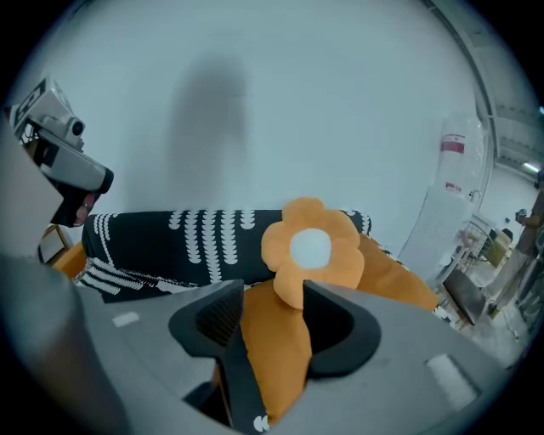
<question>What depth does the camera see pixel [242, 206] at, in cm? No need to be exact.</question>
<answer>Maybe 44 cm.</answer>
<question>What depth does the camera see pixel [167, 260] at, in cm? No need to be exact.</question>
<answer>Maybe 41 cm.</answer>
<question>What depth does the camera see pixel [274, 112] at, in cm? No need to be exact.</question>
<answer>Maybe 32 cm.</answer>
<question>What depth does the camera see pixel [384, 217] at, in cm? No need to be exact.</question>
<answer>Maybe 53 cm.</answer>
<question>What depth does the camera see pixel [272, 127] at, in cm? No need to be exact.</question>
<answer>Maybe 34 cm.</answer>
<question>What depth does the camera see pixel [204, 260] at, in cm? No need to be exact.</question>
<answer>Maybe 41 cm.</answer>
